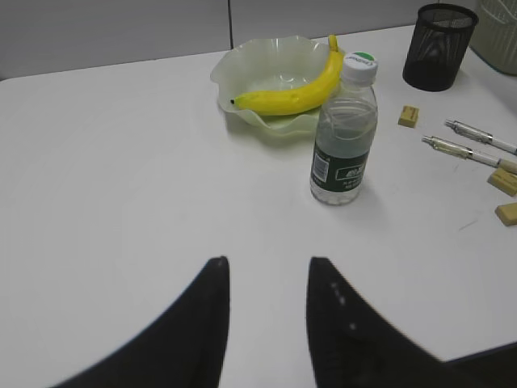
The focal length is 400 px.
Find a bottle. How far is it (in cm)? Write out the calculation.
Position in the image: (347, 124)
Edge pixels: (318, 122), (374, 134)
Size in pixels = √((374 - 318)² + (134 - 122)²) = 57 px
True size ≈ 5.5 cm
Depth = focal length × true size / size in pixels = 400 × 5.5 / 57 = 38.6 cm
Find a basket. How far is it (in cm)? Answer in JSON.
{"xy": [494, 38], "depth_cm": 62.8}
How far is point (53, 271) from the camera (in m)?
0.405
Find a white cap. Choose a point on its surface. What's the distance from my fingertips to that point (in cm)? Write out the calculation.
Where the fingertips would meet: pixel (267, 297), depth ≈ 12.0 cm
White cap: pixel (359, 65), depth ≈ 35.0 cm
Forward = object depth - fingertip depth = 35.0 - 12.0 = 23.0 cm
Right of the fingertips ≈ 8.6 cm
Down from the fingertips ≈ -13.6 cm
Total distance = √(forward² + right² + down²) = √(23.0² + 8.6² + (-13.6)²) = 28.1 cm
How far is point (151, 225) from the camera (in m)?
0.442
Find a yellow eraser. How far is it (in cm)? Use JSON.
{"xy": [408, 119], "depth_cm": 54.7}
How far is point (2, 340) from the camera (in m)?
0.357
